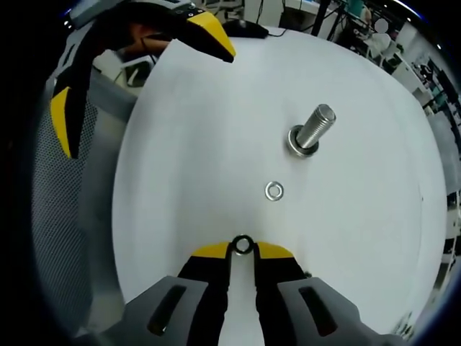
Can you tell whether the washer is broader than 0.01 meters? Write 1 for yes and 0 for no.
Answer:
1
